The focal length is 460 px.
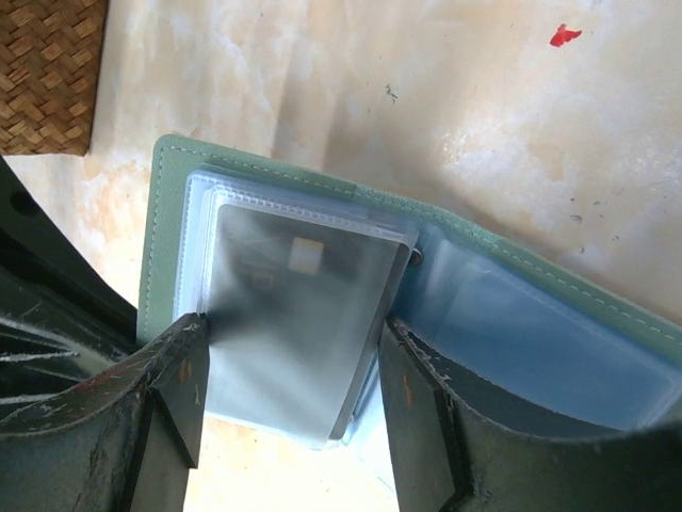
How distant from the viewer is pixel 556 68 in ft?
0.383

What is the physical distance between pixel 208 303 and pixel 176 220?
1.09 inches

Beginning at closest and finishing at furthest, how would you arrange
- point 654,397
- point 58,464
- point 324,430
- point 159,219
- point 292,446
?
point 58,464
point 654,397
point 159,219
point 324,430
point 292,446

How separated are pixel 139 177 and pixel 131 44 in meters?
0.078

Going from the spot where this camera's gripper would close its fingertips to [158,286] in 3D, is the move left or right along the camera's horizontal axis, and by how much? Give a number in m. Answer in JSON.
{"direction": "left", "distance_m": 0.042}

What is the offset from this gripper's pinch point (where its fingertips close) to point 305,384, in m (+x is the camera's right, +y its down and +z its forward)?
(0.003, 0.021, 0.004)

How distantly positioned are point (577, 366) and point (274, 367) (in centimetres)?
8.7

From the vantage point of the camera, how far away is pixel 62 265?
5.79 inches

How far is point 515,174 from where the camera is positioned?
0.128m

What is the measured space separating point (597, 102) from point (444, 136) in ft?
0.132

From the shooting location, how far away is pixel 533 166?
12.5cm

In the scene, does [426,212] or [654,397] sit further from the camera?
[426,212]

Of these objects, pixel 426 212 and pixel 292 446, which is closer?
pixel 426 212

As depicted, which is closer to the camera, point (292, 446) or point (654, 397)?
point (654, 397)

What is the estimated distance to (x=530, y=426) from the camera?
0.067 meters

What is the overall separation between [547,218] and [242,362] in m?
0.100

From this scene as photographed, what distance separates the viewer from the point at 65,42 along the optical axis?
26.9 cm

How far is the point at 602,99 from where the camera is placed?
112 mm

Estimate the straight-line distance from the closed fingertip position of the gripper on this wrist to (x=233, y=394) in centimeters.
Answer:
3.5

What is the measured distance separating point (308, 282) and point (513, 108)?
7.3 cm

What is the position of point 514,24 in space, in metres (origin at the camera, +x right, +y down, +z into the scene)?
(0.044, -0.060, 0.122)

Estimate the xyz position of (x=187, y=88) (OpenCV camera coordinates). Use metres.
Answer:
(-0.079, -0.085, 0.229)

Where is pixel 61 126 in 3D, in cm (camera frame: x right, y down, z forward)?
(-19.3, -9.0, 30.3)

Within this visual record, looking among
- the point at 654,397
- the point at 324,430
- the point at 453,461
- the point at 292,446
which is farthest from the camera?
the point at 292,446

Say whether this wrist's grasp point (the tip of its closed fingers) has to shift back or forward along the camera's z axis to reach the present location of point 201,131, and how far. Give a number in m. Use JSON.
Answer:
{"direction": "forward", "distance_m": 0.078}

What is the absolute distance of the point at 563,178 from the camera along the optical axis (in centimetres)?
12.0

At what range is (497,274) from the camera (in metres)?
0.128
